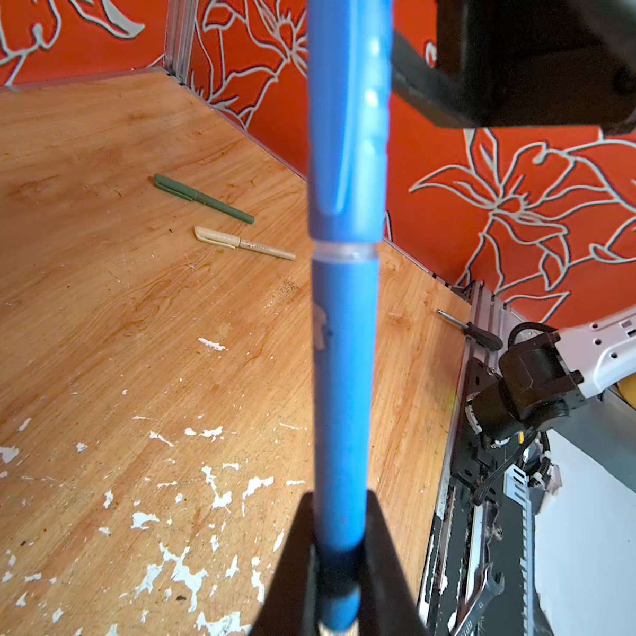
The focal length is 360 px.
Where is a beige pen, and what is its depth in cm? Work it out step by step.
Location: (211, 237)
Edges: (194, 232), (294, 257)
Size in the image = √((294 - 194)² + (257 - 232)²) = 103 px
Real size ≈ 13.7 cm
Depth = focal length · real size / size in the image = 360 · 13.7 / 103 = 47.9 cm
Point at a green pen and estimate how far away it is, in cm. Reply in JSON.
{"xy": [161, 182], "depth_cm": 48.4}
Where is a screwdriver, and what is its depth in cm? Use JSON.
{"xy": [490, 341], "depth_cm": 60.2}
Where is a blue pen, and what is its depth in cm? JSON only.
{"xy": [349, 25], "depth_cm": 4.6}
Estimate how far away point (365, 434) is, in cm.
6.8
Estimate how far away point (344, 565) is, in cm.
7.4
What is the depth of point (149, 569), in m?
0.259
